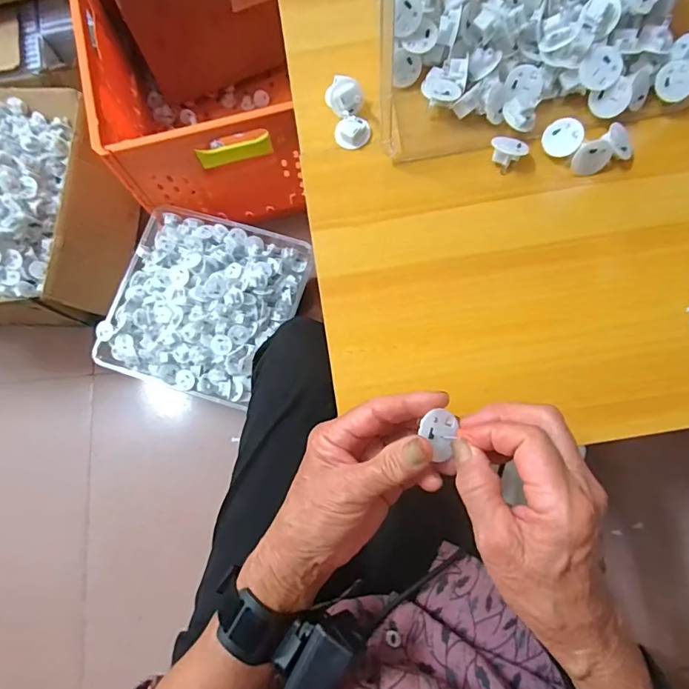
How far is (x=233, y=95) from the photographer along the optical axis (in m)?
1.051

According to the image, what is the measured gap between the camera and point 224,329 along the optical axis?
0.731 meters

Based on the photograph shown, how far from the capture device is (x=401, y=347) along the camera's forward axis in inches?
14.89

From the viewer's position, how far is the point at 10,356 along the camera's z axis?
1003 millimetres

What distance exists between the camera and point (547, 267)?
15.66 inches

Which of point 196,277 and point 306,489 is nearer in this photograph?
point 306,489

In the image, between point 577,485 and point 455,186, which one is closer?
point 577,485

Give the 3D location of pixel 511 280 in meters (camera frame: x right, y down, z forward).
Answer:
(0.146, -0.056, 0.395)

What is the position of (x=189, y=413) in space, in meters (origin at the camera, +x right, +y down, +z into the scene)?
(-0.316, 0.141, 0.921)

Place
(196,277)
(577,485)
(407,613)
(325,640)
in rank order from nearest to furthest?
(577,485), (325,640), (407,613), (196,277)

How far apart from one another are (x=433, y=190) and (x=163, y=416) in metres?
0.728

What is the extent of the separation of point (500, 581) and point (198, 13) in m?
1.002

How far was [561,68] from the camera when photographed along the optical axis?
0.404 m

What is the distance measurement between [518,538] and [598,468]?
0.723 meters

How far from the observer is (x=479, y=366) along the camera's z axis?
1.240ft

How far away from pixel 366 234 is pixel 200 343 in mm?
424

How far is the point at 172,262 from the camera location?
785 millimetres

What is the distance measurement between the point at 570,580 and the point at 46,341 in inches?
44.89

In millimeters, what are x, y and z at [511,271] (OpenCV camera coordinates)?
(146, -64, 397)

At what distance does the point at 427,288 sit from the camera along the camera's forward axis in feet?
1.282

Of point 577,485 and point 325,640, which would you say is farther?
point 325,640

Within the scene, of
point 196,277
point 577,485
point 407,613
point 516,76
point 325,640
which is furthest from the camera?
point 196,277

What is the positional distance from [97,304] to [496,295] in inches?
30.58
